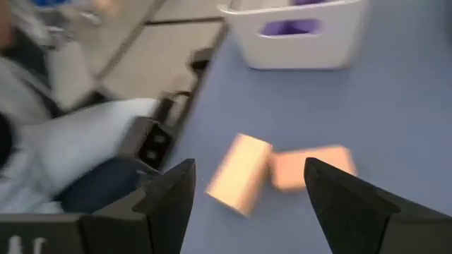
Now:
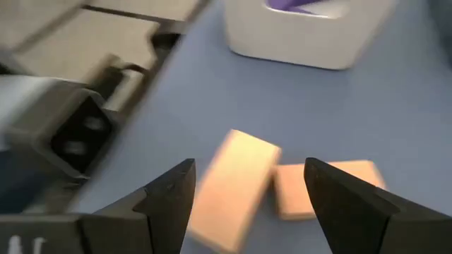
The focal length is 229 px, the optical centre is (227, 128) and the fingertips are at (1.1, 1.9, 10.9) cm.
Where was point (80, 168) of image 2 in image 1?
[154, 167]
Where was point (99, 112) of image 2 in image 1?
[161, 131]
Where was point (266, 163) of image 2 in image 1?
[260, 156]
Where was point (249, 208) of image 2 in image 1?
[251, 189]
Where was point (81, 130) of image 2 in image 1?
[153, 144]
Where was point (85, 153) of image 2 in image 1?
[156, 158]
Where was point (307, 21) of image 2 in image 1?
[295, 40]
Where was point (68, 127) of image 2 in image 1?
[146, 143]
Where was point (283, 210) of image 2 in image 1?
[279, 187]
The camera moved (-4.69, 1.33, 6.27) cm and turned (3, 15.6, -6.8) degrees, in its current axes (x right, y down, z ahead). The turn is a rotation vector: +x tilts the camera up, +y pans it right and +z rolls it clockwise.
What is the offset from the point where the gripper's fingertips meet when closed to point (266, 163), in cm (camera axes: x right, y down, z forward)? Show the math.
Match in image 1: (260, 156)
Lens distortion: small
Corrected for the turn = (260, 156) rotated by (-3, -15.6, 6.8) degrees = (193, 168)
Shift in x = 193 − 266 = -73 px
Pixels from centre = 193 − 227 = -34 px
Depth = (focal length × move right − pixels from centre × move ahead) ÷ shift = (229 × (-4.69) − (-34) × 6.27) ÷ (-73) = (-1074.01 − (-213.18)) ÷ (-73) = -860.83 ÷ (-73) = 11.8 cm
Right of the camera = (x − centre x) × depth ÷ focal length = (266 − 227) × 11.8 ÷ 229 = 2.0 cm
Down from the camera = (y − centre y) × depth ÷ focal length = (163 − 128) × 11.8 ÷ 229 = 1.8 cm
Offset = (right, down, depth) − fingertips = (2.0, 1.8, 11.8) − (1.1, 1.9, 10.9) = (0.9, -0.1, 0.9) cm
If I closed now, would that point be between the fingertips? maybe
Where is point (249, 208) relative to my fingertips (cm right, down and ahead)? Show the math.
Match in image 1: (251, 189)
Lens distortion: small
Corrected for the turn = (251, 189) rotated by (-3, -15.6, 6.8) degrees = (180, 202)
Shift in x = 180 − 249 = -69 px
Pixels from centre = 180 − 227 = -47 px
Depth = (focal length × move right − pixels from centre × move ahead) ÷ shift = (229 × (-4.69) − (-47) × 6.27) ÷ (-69) = (-1074.01 − (-294.69)) ÷ (-69) = -779.32 ÷ (-69) = 11.3 cm
Right of the camera = (x − centre x) × depth ÷ focal length = (249 − 227) × 11.3 ÷ 229 = 1.1 cm
Down from the camera = (y − centre y) × depth ÷ focal length = (208 − 128) × 11.3 ÷ 229 = 3.9 cm
Offset = (right, down, depth) − fingertips = (1.1, 3.9, 11.3) − (1.1, 1.9, 10.9) = (0.0, 2.0, 0.4) cm
If I closed now, would that point be between the fingertips? no
